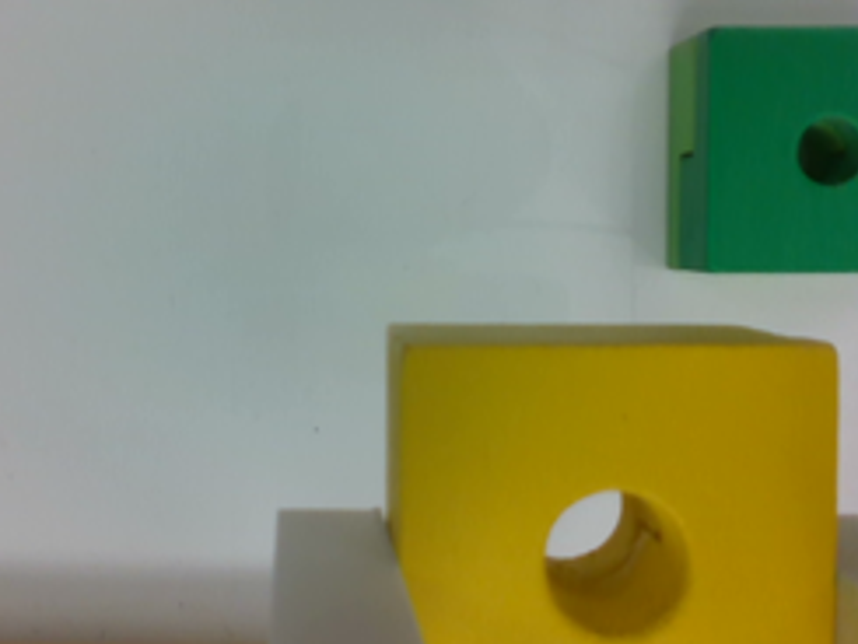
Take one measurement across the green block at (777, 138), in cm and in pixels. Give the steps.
Physical size ≈ 5.4 cm
Endpoints: (777, 29), (777, 271)
Size in pixels = 271 - 29 = 242 px
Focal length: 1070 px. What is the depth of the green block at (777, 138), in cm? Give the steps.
Depth = focal length · physical size / size in pixels = 1070 · 5.4 / 242 = 23.9 cm
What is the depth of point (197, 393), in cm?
27.2
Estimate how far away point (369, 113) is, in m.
0.269
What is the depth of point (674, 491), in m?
0.116
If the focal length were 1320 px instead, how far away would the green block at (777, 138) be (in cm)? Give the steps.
Depth = focal length · physical size / size in pixels = 1320 · 5.4 / 242 = 29.5 cm
